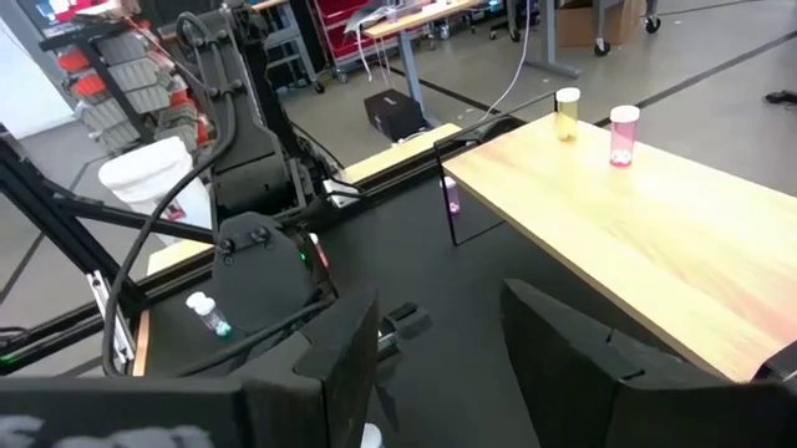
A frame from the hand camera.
[INFO] gripper approach distance the pink bottle (inches): 13.3
[INFO] L/R of the pink bottle w.r.t. gripper: right
